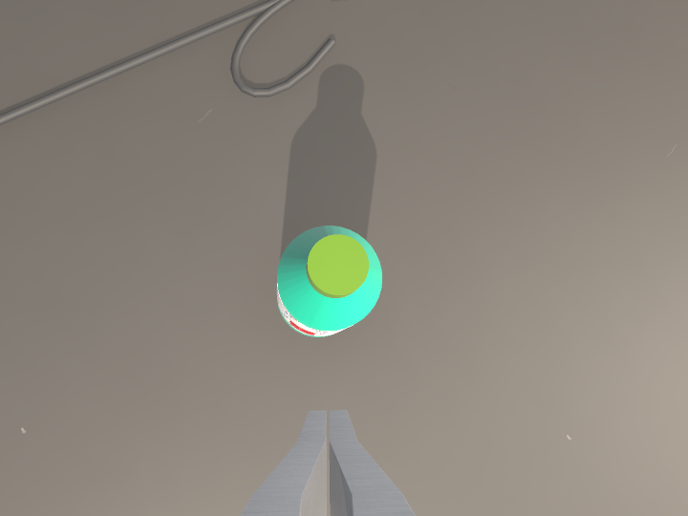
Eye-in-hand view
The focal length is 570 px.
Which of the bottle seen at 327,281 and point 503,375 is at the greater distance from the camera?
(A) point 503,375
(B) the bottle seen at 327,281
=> (A) point 503,375
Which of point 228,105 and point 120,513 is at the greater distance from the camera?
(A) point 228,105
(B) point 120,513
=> (A) point 228,105
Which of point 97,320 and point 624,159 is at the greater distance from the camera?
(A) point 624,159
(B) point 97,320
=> (A) point 624,159
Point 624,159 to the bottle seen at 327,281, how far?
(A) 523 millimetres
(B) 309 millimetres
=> (B) 309 millimetres
